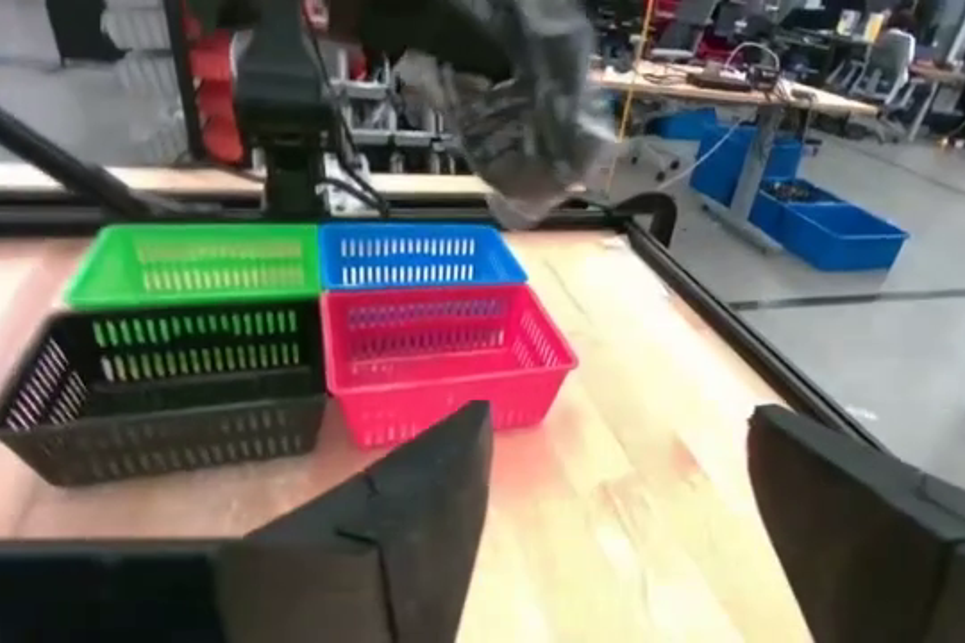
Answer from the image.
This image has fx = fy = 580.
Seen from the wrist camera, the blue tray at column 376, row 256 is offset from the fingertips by 0.17 metres to the left.
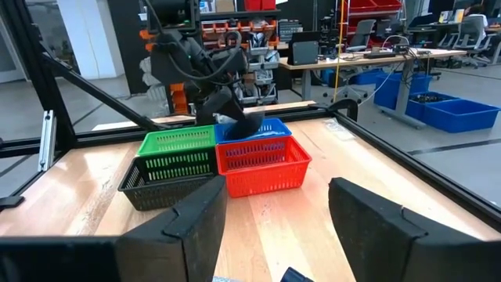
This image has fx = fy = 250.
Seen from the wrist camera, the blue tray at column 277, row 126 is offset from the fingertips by 0.04 metres to the right.
